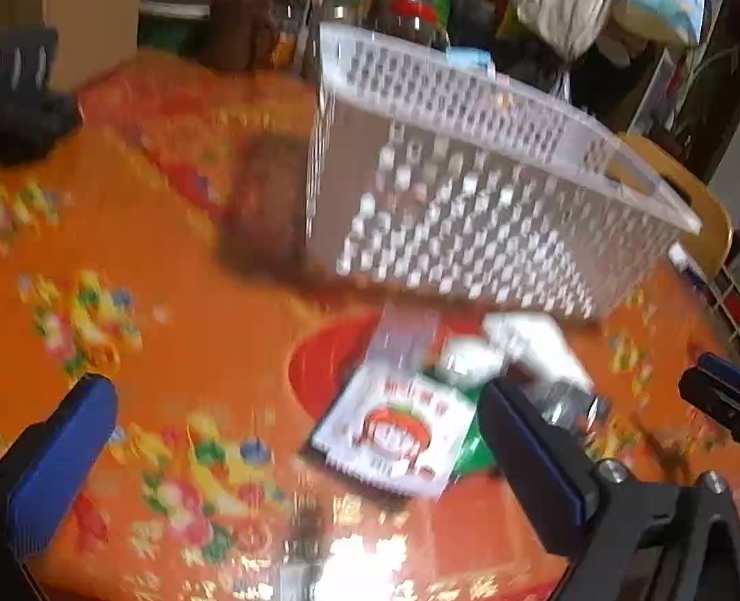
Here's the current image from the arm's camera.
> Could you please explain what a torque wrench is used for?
A torque wrench is used to tighten bolts or nuts to a specific torque.
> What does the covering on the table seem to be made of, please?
It seems to be made of shiny plastic or vinyl.
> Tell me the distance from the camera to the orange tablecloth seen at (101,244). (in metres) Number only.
0.23
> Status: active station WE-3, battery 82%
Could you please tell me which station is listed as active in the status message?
The active station is WE-3.
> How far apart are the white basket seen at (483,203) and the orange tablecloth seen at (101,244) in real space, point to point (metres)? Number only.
0.23
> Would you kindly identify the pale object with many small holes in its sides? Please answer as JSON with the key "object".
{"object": "basket"}
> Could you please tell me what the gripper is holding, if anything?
Nothing; it's open and empty.
